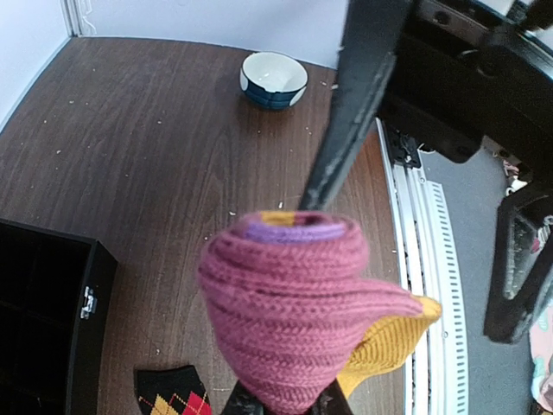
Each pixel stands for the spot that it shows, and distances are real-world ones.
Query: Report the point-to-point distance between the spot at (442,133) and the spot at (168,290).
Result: The distance from the spot at (442,133) to the spot at (168,290) is 0.318 m.
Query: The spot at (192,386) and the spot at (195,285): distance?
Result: The distance separating the spot at (192,386) and the spot at (195,285) is roughly 0.119 m.
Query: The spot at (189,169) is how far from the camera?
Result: The camera is separated from the spot at (189,169) by 0.394 m.
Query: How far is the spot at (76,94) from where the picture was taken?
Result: In camera coordinates, the spot at (76,94) has a depth of 0.405 m.
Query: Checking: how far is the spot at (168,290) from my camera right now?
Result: The spot at (168,290) sits 0.319 m from the camera.
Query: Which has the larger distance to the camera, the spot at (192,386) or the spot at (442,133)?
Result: Of the spot at (192,386) and the spot at (442,133), the one farther from the camera is the spot at (192,386).
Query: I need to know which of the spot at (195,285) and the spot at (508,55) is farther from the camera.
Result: Between the spot at (195,285) and the spot at (508,55), the one lying at greater depth is the spot at (195,285).
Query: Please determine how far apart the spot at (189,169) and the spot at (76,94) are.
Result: Straight-line distance, the spot at (189,169) to the spot at (76,94): 0.289 m.
